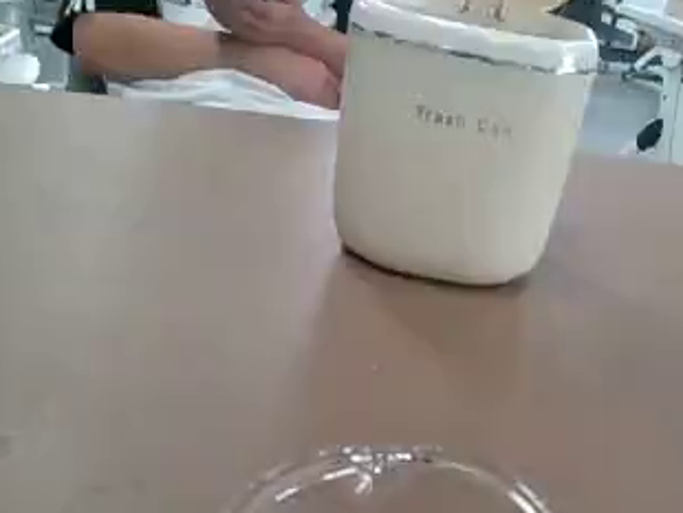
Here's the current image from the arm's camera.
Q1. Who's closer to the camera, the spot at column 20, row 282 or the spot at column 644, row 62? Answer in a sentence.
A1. Between the spot at column 20, row 282 and the spot at column 644, row 62, the one more in the foreground is the spot at column 20, row 282.

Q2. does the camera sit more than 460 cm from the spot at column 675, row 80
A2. No.

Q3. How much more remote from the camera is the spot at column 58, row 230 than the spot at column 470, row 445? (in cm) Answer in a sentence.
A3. Seen from the camera, the spot at column 58, row 230 lies further off than the spot at column 470, row 445 by about 14.6 cm.

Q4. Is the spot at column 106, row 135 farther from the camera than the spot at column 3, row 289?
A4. Yes.

